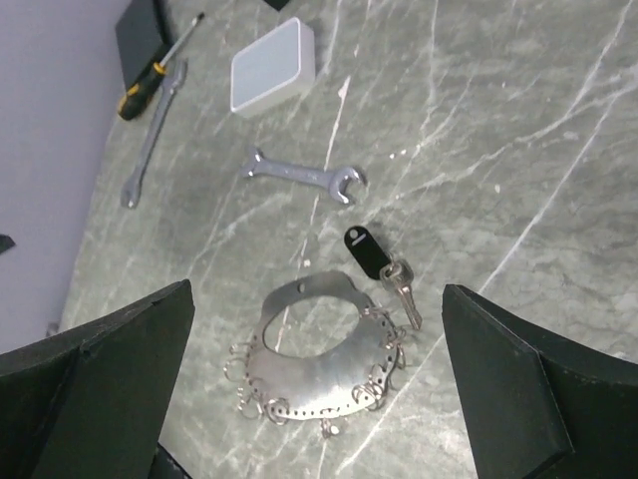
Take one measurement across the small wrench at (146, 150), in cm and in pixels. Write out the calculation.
Physical size ≈ 22.3 cm
Endpoints: (126, 206), (181, 60)
Size in pixels = sqrt((181 - 126)^2 + (206 - 60)^2) = 156 px
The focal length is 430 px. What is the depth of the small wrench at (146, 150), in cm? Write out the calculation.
Distance from the camera = focal length * physical size / size in pixels = 430 * 22.3 / 156 = 61.5 cm
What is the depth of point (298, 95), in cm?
43.9
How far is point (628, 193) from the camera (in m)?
0.248
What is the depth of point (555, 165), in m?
0.276
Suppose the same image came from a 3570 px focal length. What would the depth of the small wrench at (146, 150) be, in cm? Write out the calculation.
Distance from the camera = focal length * physical size / size in pixels = 3570 * 22.3 / 156 = 510.3 cm
